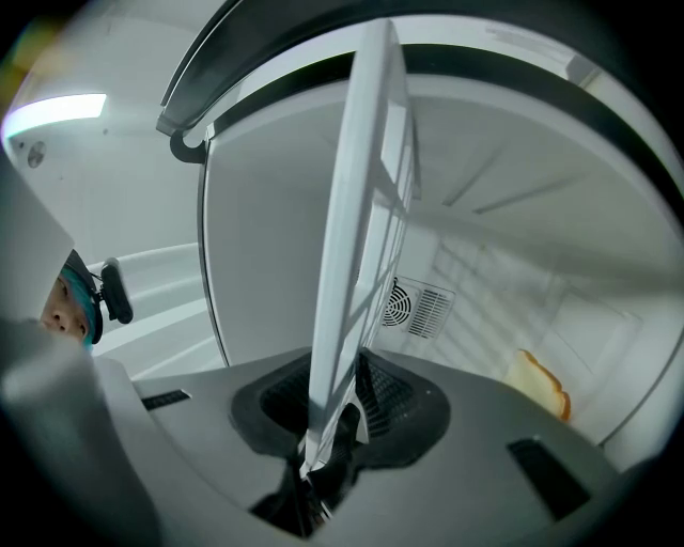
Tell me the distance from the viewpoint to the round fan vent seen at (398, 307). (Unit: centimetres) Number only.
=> 26.3
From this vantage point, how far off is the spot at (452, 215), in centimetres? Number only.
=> 19.2
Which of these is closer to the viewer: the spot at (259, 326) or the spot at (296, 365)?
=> spot at (296, 365)
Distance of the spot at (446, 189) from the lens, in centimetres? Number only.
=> 13.1
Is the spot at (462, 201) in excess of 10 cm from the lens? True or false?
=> True
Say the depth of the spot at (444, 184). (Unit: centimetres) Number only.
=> 12.3
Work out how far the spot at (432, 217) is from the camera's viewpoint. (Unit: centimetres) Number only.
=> 21.0
